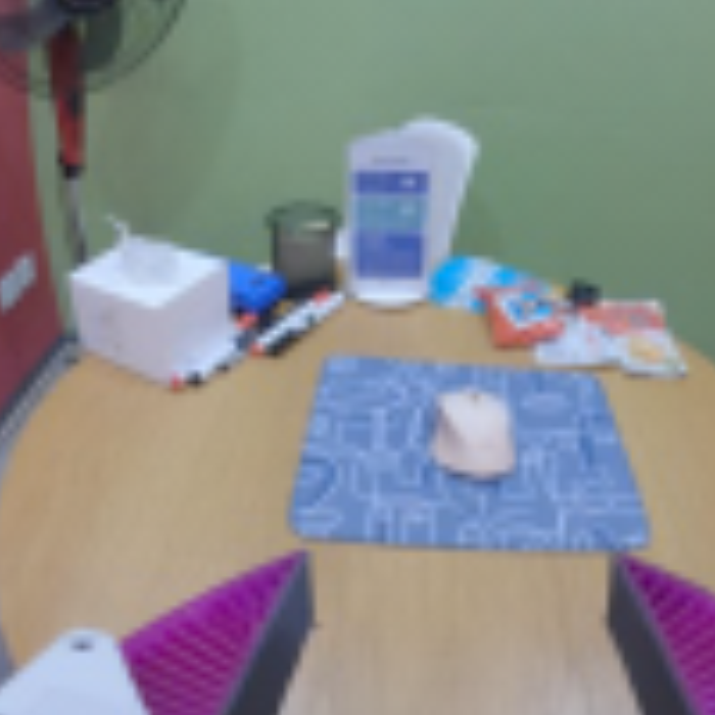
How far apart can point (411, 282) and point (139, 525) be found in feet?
1.471

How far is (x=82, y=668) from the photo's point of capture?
0.095 m

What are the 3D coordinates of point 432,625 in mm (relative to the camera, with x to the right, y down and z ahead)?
(48, 190, 414)

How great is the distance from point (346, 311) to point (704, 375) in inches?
17.54

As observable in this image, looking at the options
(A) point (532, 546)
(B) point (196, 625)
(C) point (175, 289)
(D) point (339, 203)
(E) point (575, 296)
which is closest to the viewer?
(B) point (196, 625)

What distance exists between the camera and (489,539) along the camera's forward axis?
0.474 metres

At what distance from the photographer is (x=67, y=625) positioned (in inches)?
15.45

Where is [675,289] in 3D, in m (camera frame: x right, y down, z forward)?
(0.871, -0.186, 1.563)

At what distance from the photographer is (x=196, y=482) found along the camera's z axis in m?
0.525

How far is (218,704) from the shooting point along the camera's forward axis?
97 mm

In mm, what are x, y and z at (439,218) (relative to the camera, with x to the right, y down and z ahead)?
(147, -256, 1123)

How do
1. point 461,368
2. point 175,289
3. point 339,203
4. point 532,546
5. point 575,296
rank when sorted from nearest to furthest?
point 532,546 < point 175,289 < point 461,368 < point 575,296 < point 339,203

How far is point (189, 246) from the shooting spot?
1690mm

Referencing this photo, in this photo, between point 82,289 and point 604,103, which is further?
point 604,103

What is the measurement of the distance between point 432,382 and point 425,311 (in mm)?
154

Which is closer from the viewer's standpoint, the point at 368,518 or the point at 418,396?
the point at 368,518

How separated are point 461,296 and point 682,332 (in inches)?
45.47

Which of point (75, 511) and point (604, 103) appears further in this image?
point (604, 103)

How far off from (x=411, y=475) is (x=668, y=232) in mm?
1282

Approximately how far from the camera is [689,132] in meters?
1.317

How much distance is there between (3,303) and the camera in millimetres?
1559

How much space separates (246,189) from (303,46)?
0.402 metres

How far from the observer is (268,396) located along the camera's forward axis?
2.054 ft
